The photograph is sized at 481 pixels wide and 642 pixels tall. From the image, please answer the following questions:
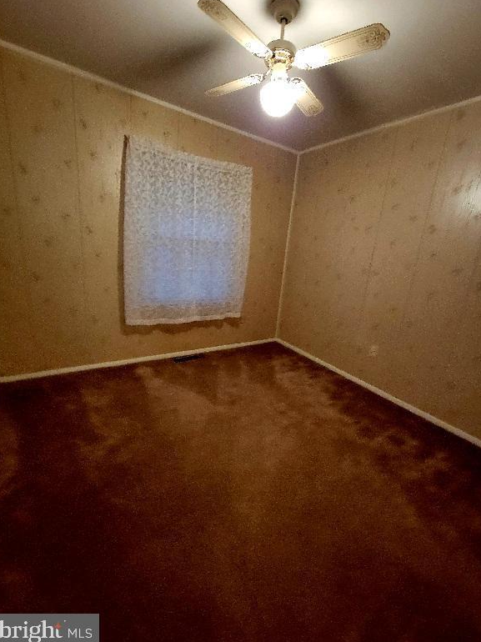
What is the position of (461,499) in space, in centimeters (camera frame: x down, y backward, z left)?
(96, -154, -119)

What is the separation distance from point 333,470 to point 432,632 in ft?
2.33

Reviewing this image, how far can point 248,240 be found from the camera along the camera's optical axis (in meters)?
3.03

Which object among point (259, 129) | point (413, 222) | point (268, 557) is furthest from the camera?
point (259, 129)

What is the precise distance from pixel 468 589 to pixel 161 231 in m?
2.82

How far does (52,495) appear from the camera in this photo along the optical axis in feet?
4.39

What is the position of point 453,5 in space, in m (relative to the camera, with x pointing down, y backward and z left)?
(-1.35, -1.18, -0.92)

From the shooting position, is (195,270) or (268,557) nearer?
(268,557)

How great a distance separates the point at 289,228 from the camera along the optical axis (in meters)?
3.39

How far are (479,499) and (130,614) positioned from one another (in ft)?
5.79

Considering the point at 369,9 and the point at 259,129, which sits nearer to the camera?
the point at 369,9

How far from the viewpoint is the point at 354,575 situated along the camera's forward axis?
3.71ft

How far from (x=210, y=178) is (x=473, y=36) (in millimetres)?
1924

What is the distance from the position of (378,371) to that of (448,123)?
1987 millimetres

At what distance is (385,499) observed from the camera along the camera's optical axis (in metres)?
1.49

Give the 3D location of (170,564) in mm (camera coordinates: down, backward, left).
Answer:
(939, -1108, 271)

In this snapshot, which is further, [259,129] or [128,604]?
[259,129]

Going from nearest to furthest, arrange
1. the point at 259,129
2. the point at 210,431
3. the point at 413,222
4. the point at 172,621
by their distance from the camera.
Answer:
the point at 172,621
the point at 210,431
the point at 413,222
the point at 259,129

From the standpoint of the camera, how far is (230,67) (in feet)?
5.70

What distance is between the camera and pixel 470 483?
1.66 meters

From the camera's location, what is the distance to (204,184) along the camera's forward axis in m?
2.62

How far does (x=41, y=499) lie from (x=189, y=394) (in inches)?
44.7

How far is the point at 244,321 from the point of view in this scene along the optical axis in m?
3.38
